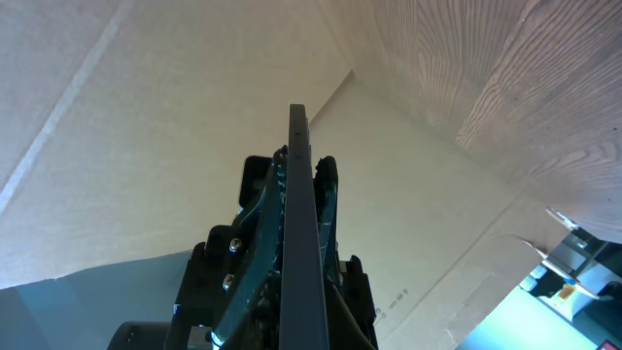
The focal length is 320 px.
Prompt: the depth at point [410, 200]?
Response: ~1.05 metres

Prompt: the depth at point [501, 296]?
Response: ~0.99 metres

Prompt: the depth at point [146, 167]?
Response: ~0.61 metres

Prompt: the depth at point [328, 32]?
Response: ~0.77 metres

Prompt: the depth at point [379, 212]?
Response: ~1.09 metres

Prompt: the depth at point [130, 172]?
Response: ~0.59 metres

